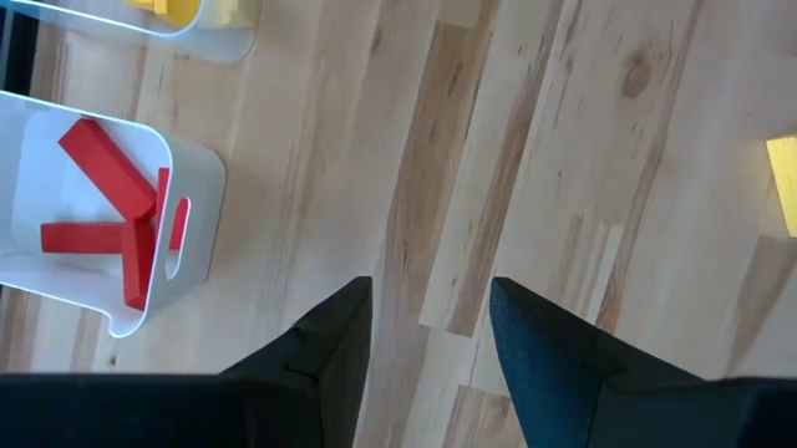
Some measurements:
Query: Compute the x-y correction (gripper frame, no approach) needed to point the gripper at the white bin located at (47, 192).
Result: Left: 30.9 cm, down: 3.1 cm
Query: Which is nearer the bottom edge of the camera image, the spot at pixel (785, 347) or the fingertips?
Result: The spot at pixel (785, 347)
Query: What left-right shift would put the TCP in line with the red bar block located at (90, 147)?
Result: Left: 25.7 cm
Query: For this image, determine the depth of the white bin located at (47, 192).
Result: 33.7 cm
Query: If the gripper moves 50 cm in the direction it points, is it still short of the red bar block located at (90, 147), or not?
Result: No
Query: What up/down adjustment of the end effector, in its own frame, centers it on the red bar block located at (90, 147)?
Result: Up: 0.7 cm
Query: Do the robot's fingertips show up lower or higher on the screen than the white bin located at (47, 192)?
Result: Lower
